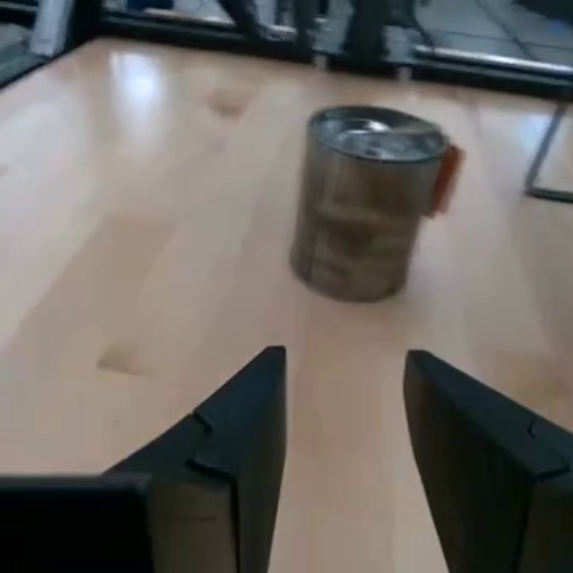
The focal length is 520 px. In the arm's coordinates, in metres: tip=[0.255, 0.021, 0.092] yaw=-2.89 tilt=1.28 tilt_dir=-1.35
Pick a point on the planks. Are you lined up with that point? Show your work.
Planks: pixel (179, 350)
Spot straight below the gripper: below the picture
Error right in the picture ≈ -0.065 m
Error up in the picture ≈ 0.113 m
Picture right, in the arm's axes = (cos(yaw), sin(yaw)) = (cos(-2.89), sin(-2.89)) = (-0.969, -0.249)
Picture up, in the arm's axes = (-sin(yaw), cos(yaw)) = (0.249, -0.969)
Move = error right × picture right + error up × picture up = -0.065 × (-0.969, -0.249) + 0.113 × (0.249, -0.969) = (0.091, -0.093) m
Goal = tip + move = (0.255, 0.021) + (0.091, -0.093) = (0.346, -0.072) m
Distance to move = √(0.091² + (-0.093)²) = 0.130 m
Lined up (within 0.02 m)? 0.130 ≥ 0.02, so no
